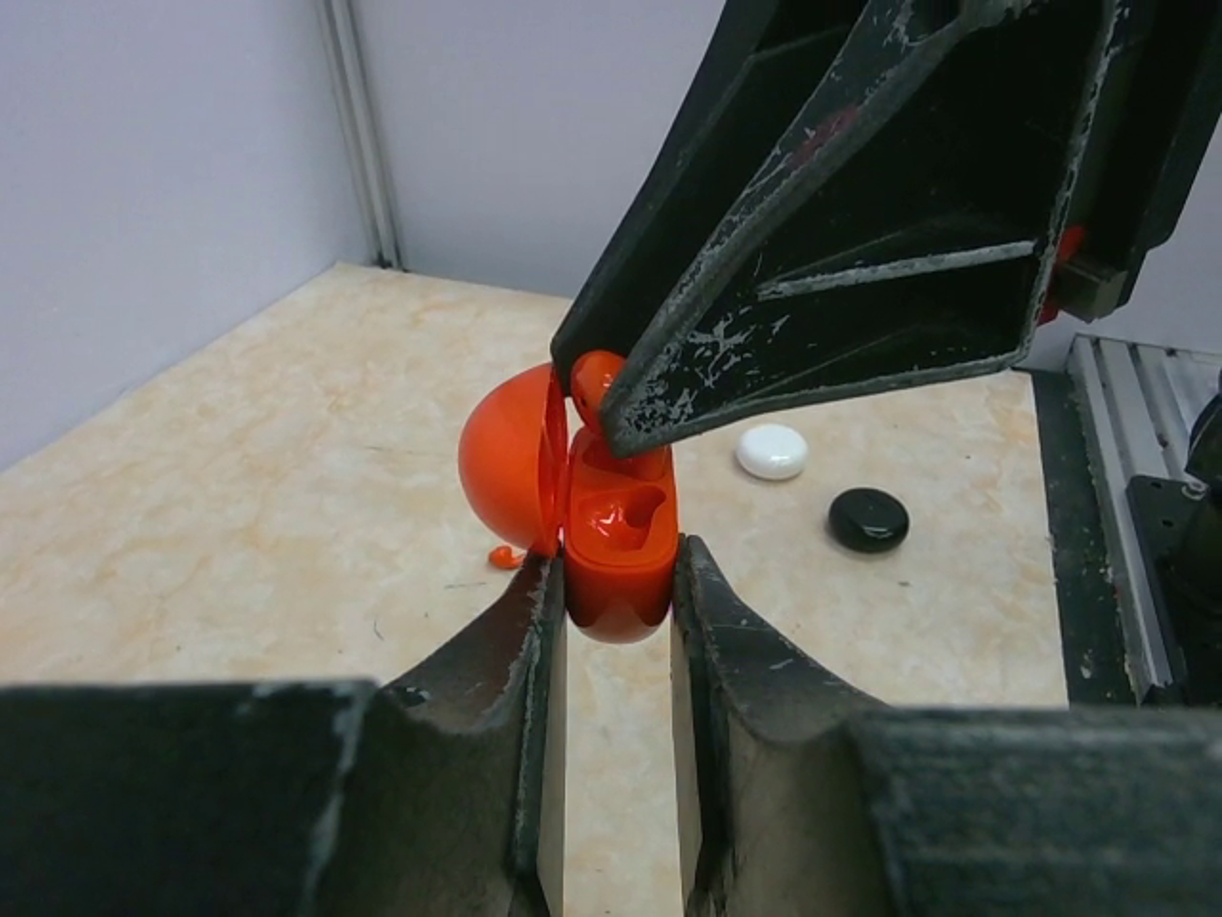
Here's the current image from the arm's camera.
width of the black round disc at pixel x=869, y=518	4.8 cm
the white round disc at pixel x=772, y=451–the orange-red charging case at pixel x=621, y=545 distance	39.9 cm
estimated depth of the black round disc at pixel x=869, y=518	45.9 cm
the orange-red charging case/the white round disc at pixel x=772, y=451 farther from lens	the white round disc
